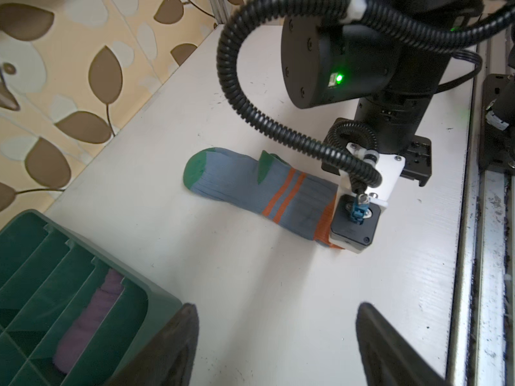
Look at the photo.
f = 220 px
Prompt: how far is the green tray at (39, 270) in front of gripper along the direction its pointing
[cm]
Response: 17.8 cm.

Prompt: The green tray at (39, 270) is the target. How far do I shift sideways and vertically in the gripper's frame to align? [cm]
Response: Left: 34.8 cm and down: 14.9 cm.

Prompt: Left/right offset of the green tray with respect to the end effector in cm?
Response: Left: 34.8 cm.

